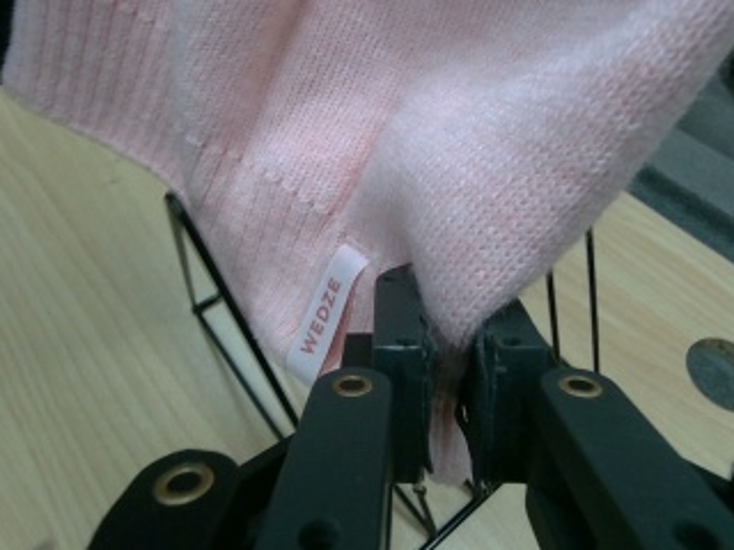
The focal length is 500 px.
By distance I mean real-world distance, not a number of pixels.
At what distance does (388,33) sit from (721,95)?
1759mm

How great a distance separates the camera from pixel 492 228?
0.086 m

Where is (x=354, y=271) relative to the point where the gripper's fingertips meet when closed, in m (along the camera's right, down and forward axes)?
(-0.019, -0.009, 0.019)

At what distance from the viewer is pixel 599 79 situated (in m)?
0.077

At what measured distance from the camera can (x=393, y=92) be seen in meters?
0.129

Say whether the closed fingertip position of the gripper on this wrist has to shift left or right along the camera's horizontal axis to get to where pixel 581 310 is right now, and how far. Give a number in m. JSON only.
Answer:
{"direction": "right", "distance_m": 0.125}

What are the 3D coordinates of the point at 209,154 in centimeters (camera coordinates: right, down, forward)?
(-4.4, -3.4, 14.3)

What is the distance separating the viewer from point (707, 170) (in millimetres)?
1246

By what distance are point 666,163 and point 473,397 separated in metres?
1.442

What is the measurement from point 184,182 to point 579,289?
0.874 ft

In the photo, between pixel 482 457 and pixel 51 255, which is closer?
pixel 482 457

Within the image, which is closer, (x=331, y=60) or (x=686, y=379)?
(x=331, y=60)

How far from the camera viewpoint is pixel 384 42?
12.6cm

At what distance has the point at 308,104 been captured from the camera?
139mm

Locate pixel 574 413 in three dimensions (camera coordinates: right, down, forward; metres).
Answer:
(0.027, 0.018, 0.064)

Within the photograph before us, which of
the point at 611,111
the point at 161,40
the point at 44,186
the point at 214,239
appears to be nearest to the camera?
the point at 611,111

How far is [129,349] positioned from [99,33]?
212mm

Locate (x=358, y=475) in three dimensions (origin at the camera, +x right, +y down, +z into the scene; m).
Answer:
(-0.001, 0.022, 0.054)

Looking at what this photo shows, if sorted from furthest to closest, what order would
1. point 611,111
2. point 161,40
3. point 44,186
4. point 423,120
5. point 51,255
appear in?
1. point 44,186
2. point 51,255
3. point 161,40
4. point 423,120
5. point 611,111

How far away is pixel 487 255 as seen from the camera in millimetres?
86

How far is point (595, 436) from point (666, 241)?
0.353 m

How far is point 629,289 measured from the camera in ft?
1.074

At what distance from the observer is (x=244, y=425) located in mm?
274

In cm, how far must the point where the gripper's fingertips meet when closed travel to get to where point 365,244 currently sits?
2.9

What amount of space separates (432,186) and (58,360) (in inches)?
11.23

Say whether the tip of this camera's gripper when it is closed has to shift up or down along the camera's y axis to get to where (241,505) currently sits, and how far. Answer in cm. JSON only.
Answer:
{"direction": "down", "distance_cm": 1.8}

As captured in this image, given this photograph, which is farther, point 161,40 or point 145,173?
point 145,173
